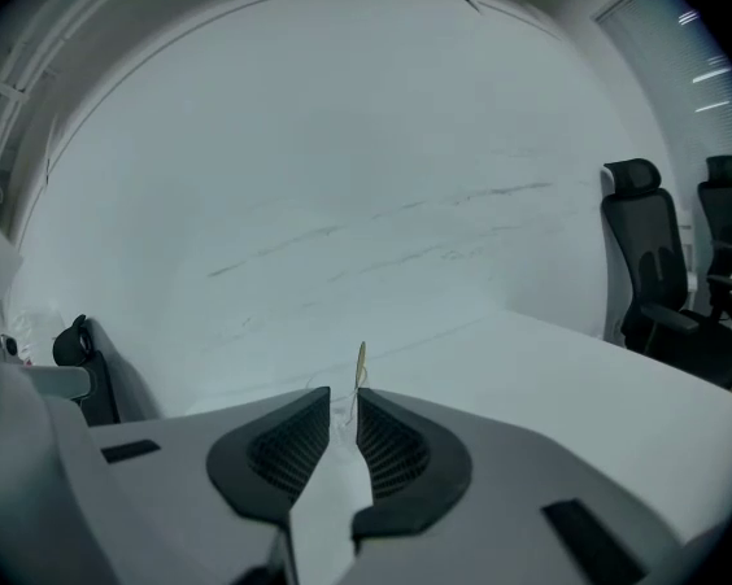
Seen from the camera, point x=370, y=221 lies at a depth of 417 millimeters.
Point x=291, y=165 is at a depth of 378 millimeters.
Looking through the camera, point x=291, y=208 is about 392 millimeters away.
